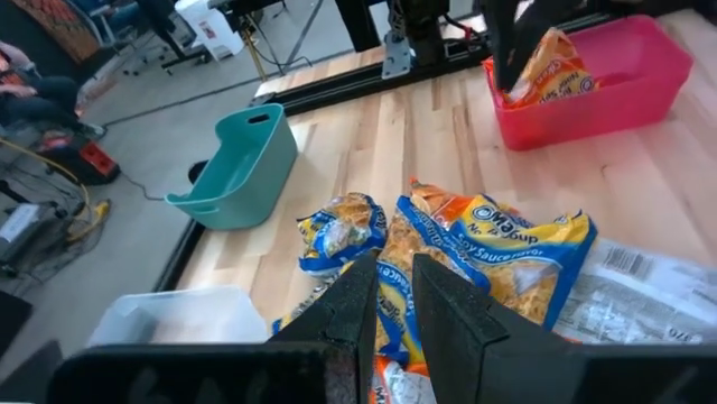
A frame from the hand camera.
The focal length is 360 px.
Sliding the orange packet at (553, 79) straight sideways out of the frame, which way is the shorter trip, left or right? -> right
In an upside-down mirrored copy of this picture, flipped only top to bottom, which half holds the teal bin at (230, 201): right or left? -> left
